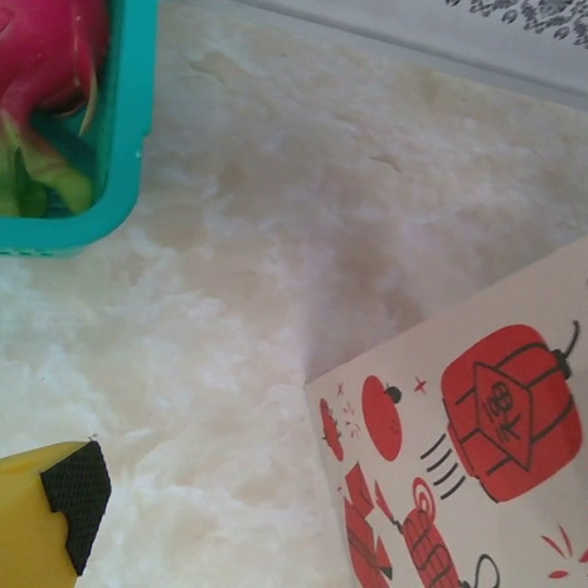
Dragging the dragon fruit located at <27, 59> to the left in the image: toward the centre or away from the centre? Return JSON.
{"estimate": "away from the centre"}

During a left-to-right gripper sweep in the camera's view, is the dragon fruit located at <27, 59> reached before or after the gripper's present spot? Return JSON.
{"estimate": "before"}

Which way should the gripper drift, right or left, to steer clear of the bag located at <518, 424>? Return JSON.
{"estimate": "left"}

